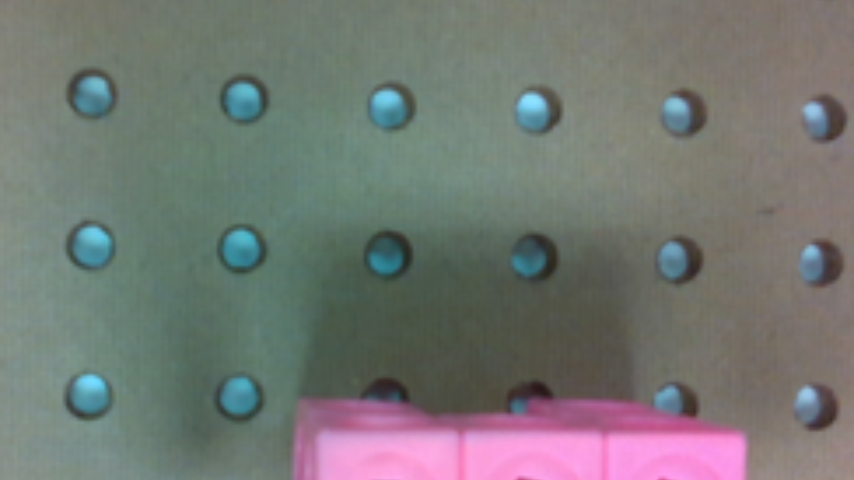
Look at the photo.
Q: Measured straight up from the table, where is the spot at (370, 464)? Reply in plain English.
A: It's 4.0cm up.
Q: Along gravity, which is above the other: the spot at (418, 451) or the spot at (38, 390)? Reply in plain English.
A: It's the spot at (418, 451).
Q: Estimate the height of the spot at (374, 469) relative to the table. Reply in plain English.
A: Its height is 4.0cm.
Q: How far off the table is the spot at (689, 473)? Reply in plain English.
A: It's 4.0cm up.
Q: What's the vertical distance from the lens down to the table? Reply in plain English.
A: It's 18.3cm up.
